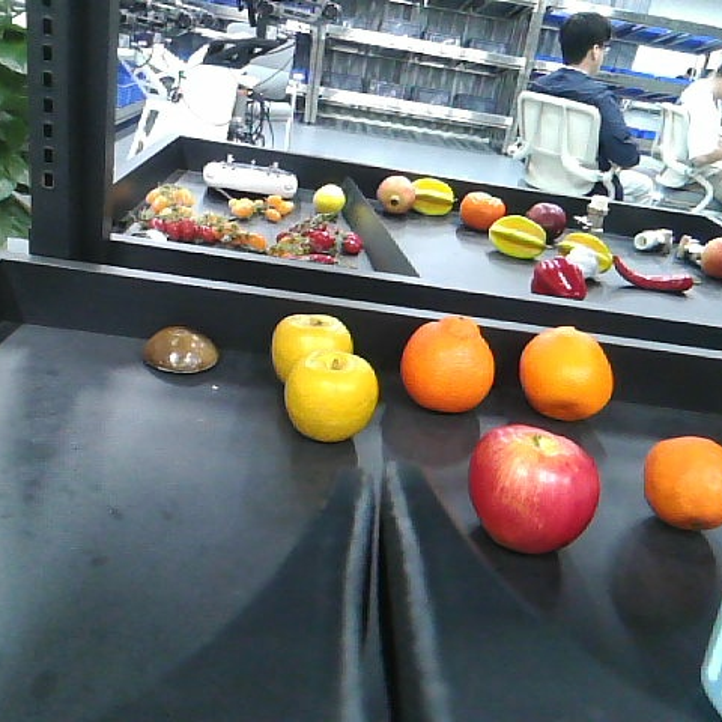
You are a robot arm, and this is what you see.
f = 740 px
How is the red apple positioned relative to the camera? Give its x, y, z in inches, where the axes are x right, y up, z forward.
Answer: (4.5, -4.3, 21.2)
